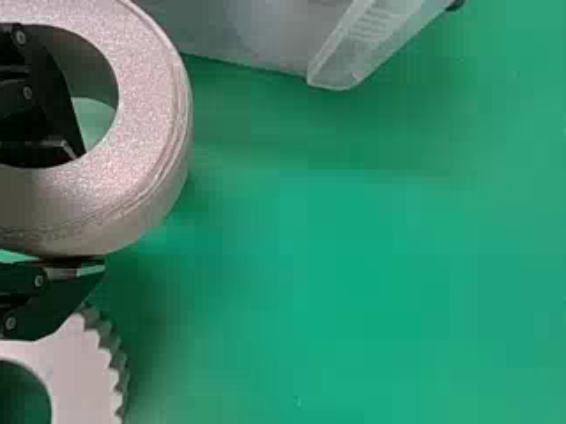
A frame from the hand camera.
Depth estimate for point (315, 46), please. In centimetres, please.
23.2 cm.
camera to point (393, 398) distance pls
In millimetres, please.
About 259 mm.
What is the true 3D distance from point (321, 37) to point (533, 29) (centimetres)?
Roughly 25.6 cm.
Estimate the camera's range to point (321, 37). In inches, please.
Around 8.8 in.
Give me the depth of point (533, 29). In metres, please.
It's 0.361 m away.
